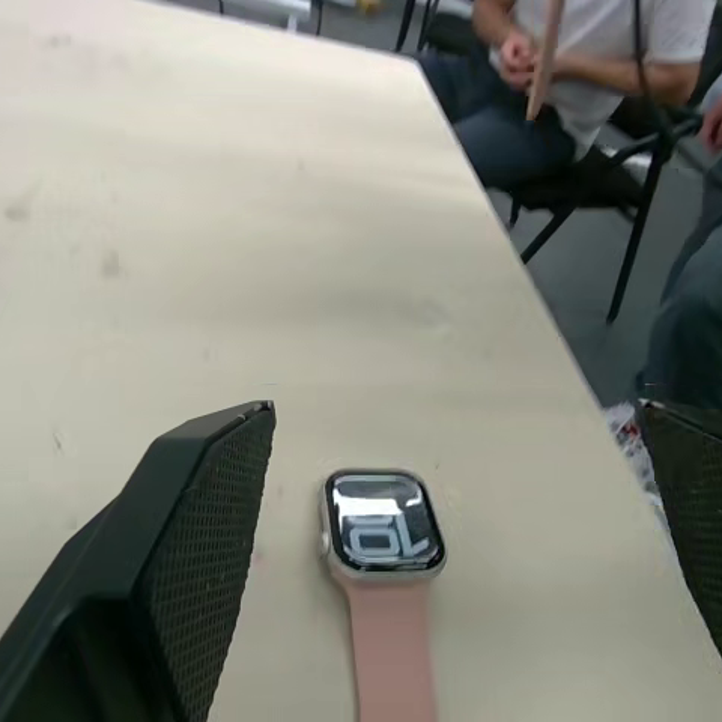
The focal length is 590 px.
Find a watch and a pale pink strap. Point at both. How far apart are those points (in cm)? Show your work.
Watch: pixel (381, 542), depth ≈ 18.3 cm
Pale pink strap: pixel (388, 612), depth ≈ 17.3 cm
Offset across the image ≈ 1.8 cm
Depth offset = 18.3 - 17.3 = 1.0 cm
Distance = √(offset across the image² + depth offset²) = √(1.8² + 1.0²) = 2.1 cm
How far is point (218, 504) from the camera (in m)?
0.077
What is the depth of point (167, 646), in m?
0.061
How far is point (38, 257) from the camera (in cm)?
26.2
